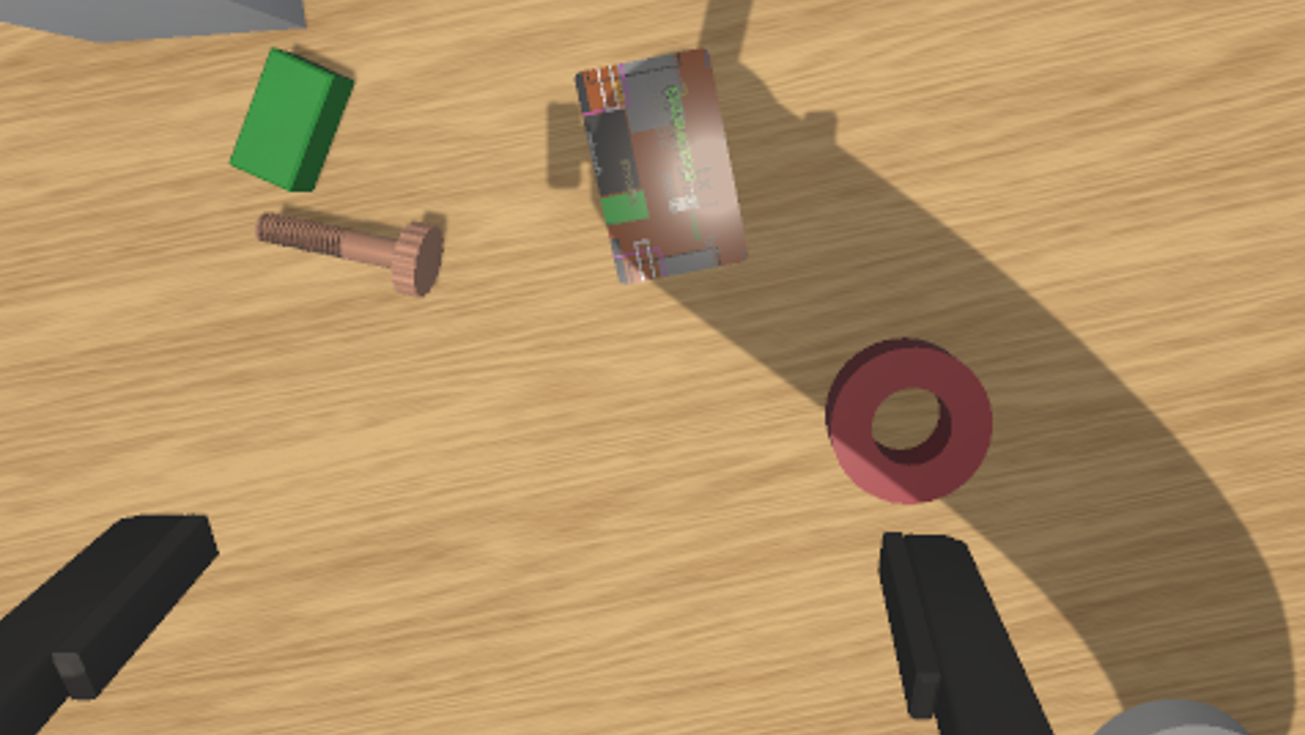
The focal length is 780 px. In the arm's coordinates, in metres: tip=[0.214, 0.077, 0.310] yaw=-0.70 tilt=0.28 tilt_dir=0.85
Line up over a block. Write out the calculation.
Block: at (291, 122)
Spot straight below the gripper: (682, 273)
Gap right in the image: about -0.145 m
Gap up in the image: about 0.054 m
Image right, in the arm's axes = (cos(yaw), sin(yaw)) = (cos(-0.70), sin(-0.70)) = (0.765, -0.644)
Image up, in the arm's axes = (-sin(yaw), cos(yaw)) = (0.644, 0.765)
Move = gap right * image right + gap up * image up = -0.145 * (0.765, -0.644) + 0.054 * (0.644, 0.765) = (-0.076, 0.135) m
Target = tip + move = (0.214, 0.077) + (-0.076, 0.135) = (0.138, 0.212) m
Length of the move = sqrt((-0.076)^2 + 0.135^2) = 0.155 m
Lined up already (within 0.02 m)? 0.155 >= 0.02, so no
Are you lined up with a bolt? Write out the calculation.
Bolt: at (404, 256)
Spot straight below the gripper: (682, 273)
Gap right in the image: about -0.101 m
Gap up in the image: about 0.007 m
Image right, in the arm's axes = (cos(yaw), sin(yaw)) = (cos(-0.70), sin(-0.70)) = (0.765, -0.644)
Image up, in the arm's axes = (-sin(yaw), cos(yaw)) = (0.644, 0.765)
Move = gap right * image right + gap up * image up = -0.101 * (0.765, -0.644) + 0.007 * (0.644, 0.765) = (-0.073, 0.070) m
Target = tip + move = (0.214, 0.077) + (-0.073, 0.070) = (0.141, 0.147) m
Length of the move = sqrt((-0.073)^2 + 0.070^2) = 0.101 m
Lined up (within 0.02 m)? 0.101 >= 0.02, so no
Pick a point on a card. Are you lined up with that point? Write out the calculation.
Card: at (662, 165)
Spot straight below the gripper: (682, 273)
Gap right in the image: about -0.009 m
Gap up in the image: about 0.043 m
Image right, in the arm's axes = (cos(yaw), sin(yaw)) = (cos(-0.70), sin(-0.70)) = (0.765, -0.644)
Image up, in the arm's axes = (-sin(yaw), cos(yaw)) = (0.644, 0.765)
Move = gap right * image right + gap up * image up = -0.009 * (0.765, -0.644) + 0.043 * (0.644, 0.765) = (0.021, 0.039) m
Target = tip + move = (0.214, 0.077) + (0.021, 0.039) = (0.235, 0.116) m
Length of the move = sqrt(0.021^2 + 0.039^2) = 0.044 m
Lined up (within 0.02 m)? 0.044 >= 0.02, so no
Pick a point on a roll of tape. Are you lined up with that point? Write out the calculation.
Roll of tape: at (925, 459)
Spot straight below the gripper: (682, 273)
Gap right in the image: about 0.100 m
Gap up in the image: about -0.071 m
Image right, in the arm's axes = (cos(yaw), sin(yaw)) = (cos(-0.70), sin(-0.70)) = (0.765, -0.644)
Image up, in the arm's axes = (-sin(yaw), cos(yaw)) = (0.644, 0.765)
Move = gap right * image right + gap up * image up = 0.100 * (0.765, -0.644) + (-0.071) * (0.644, 0.765) = (0.031, -0.119) m
Target = tip + move = (0.214, 0.077) + (0.031, -0.119) = (0.245, -0.042) m
Length of the move = sqrt(0.031^2 + (-0.119)^2) = 0.123 m
Lined up (within 0.02 m)? 0.123 >= 0.02, so no
